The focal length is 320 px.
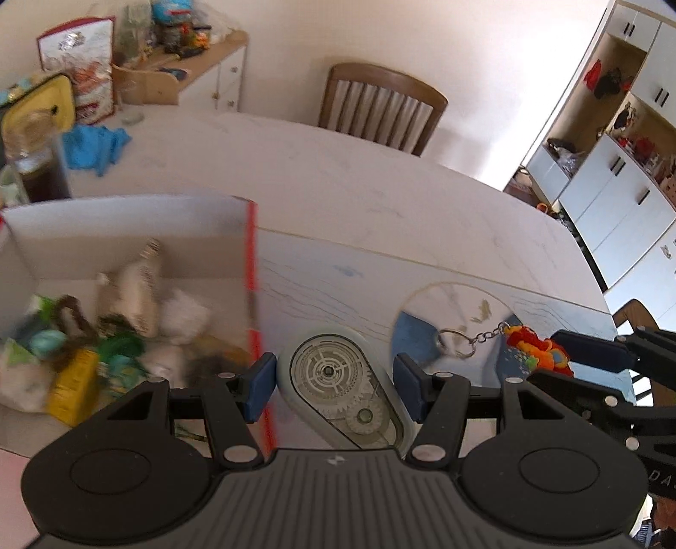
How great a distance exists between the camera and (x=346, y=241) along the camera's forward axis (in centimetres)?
40.9

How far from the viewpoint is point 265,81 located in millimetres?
1039

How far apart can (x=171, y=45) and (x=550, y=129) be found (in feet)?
10.065

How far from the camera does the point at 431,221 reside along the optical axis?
1.600 ft

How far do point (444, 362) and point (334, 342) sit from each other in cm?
23.1

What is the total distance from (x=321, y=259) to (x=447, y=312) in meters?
0.168

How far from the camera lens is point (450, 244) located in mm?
465

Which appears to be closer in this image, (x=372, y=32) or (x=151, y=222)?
(x=151, y=222)

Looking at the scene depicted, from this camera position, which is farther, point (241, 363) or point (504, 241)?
point (504, 241)

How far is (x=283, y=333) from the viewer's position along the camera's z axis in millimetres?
308

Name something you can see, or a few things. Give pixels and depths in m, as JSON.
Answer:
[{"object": "printed mat", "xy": [467, 297], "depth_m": 0.406}, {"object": "wooden slat-back chair", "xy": [381, 109], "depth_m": 1.084}, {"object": "red box", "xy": [251, 271], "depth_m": 0.214}, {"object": "grey correction-tape dispenser", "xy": [342, 391], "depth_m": 0.136}, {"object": "big pale table", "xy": [381, 190], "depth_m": 0.501}, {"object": "blue cloth", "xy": [96, 142], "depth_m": 0.361}]

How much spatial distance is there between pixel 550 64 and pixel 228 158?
1299 mm

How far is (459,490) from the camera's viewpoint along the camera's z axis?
4.6 centimetres

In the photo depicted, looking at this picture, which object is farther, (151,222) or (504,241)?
(504,241)

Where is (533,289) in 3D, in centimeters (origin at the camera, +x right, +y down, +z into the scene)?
(32.7, 2.3, 46.3)

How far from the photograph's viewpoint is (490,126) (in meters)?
1.152

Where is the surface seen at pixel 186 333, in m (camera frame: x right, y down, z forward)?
(-0.134, 0.052, 0.258)

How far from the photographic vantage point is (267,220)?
1.299ft
